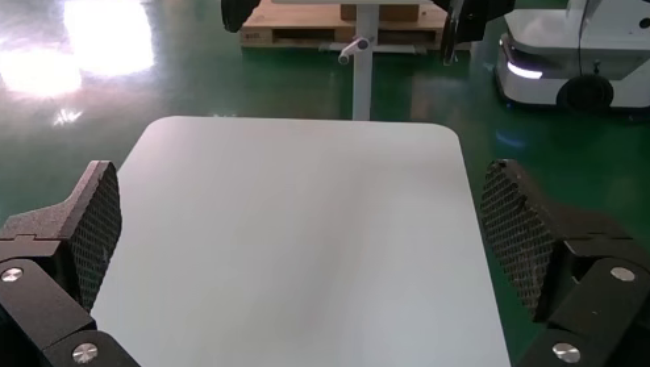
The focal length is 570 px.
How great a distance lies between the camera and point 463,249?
78.1 cm

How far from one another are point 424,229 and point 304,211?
0.540ft

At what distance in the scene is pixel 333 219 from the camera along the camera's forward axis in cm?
80.8

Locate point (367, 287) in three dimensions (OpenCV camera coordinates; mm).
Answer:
(49, 125, 717)

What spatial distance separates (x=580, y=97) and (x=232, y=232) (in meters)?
1.745

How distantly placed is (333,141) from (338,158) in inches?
1.89

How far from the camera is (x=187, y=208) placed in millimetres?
796

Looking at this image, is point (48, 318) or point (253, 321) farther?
point (253, 321)

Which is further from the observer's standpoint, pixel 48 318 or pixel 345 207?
pixel 345 207

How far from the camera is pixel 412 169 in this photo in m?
0.911

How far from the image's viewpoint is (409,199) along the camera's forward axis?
2.801 ft

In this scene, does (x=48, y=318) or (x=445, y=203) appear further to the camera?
(x=445, y=203)

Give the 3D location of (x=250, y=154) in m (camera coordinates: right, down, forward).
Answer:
(-0.120, -0.046, 0.904)

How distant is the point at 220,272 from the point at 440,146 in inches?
17.26

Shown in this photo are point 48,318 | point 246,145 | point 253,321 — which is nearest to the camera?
point 48,318

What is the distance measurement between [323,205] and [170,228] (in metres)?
0.217

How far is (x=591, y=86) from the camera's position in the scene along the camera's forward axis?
2.098 m

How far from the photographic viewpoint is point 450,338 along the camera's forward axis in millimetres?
667

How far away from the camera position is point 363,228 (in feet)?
2.625

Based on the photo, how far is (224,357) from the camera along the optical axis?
0.619 metres

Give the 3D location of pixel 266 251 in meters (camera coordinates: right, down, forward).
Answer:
(-0.078, 0.088, 0.748)

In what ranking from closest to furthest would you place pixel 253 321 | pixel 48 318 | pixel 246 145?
1. pixel 48 318
2. pixel 253 321
3. pixel 246 145

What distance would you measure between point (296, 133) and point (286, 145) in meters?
0.039
